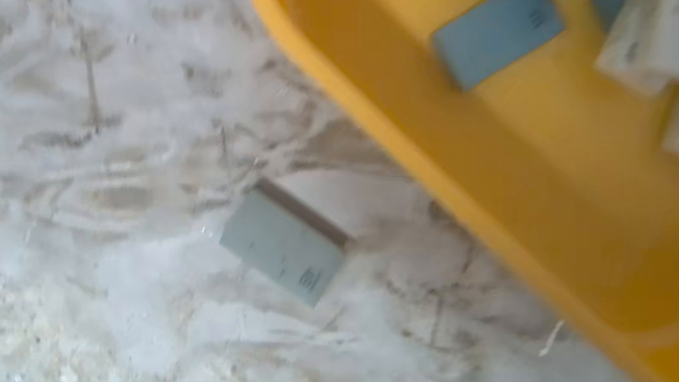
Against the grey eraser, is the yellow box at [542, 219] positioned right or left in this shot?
Right.

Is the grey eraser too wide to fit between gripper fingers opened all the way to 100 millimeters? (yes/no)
No.

